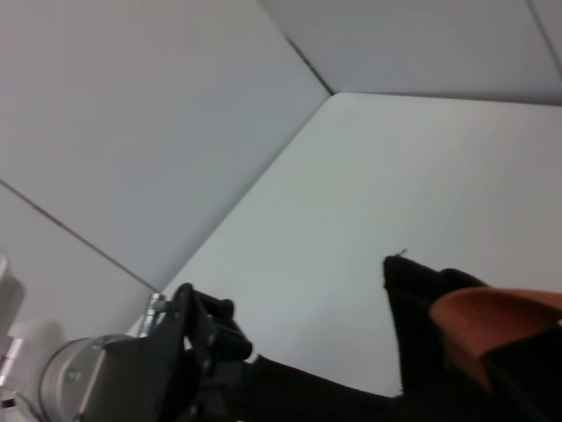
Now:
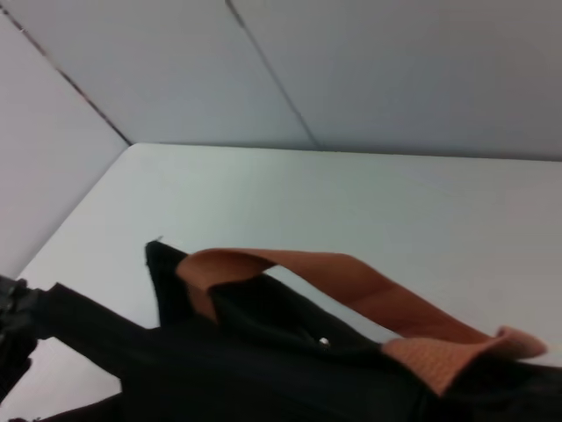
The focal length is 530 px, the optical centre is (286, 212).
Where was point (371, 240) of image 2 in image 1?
out of view
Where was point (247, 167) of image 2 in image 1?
[474, 124]
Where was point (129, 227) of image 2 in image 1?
[329, 186]
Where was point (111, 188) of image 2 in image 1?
[312, 141]
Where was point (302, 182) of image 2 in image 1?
[554, 147]
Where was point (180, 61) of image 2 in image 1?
out of view
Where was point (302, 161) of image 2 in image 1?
[554, 119]
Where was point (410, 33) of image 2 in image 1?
out of view
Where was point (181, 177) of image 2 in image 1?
[389, 132]
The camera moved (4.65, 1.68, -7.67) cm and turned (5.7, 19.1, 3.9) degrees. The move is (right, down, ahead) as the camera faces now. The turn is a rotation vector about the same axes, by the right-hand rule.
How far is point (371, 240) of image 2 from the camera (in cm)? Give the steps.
Same point in image 1: out of view, so can't triangulate
Estimated depth ≈ 49.1 cm
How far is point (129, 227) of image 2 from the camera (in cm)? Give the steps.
Same point in image 1: (329, 186)
Lens distortion: small
With the camera's turn undone = (329, 186) rotated by (-5.7, -19.1, -3.9) degrees = (149, 242)
Parallax in x = 149 - 129 = 20 px
Pixels from centre = 149 - 286 = -137 px
Depth = (focal length × move right - pixels from centre × move ahead) / parallax = (530 × 4.65 - (-137) × (-7.67)) / 20 = (2464.5 - 1050.79) / 20 = 1413.71 / 20 = 70.7 cm
